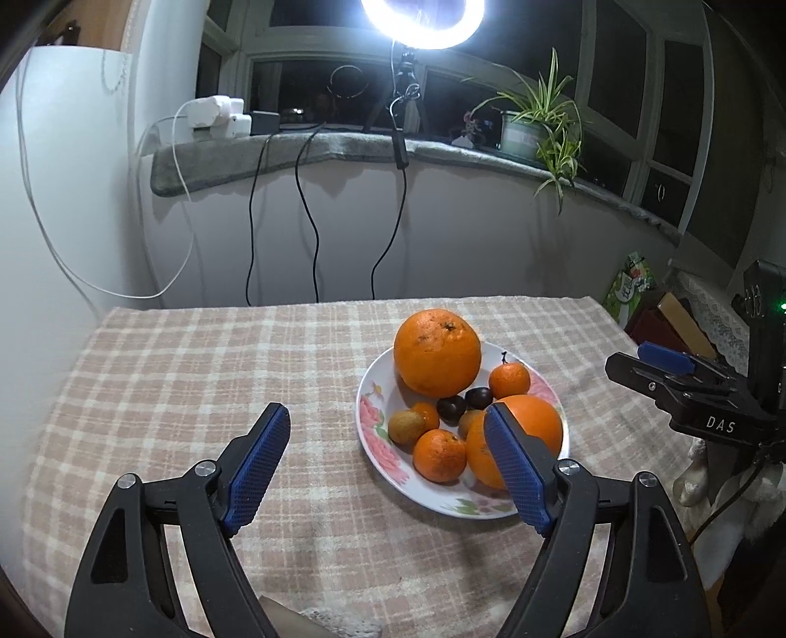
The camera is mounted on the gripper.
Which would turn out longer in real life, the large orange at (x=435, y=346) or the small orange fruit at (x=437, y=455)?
large orange
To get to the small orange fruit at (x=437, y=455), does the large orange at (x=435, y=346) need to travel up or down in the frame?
down
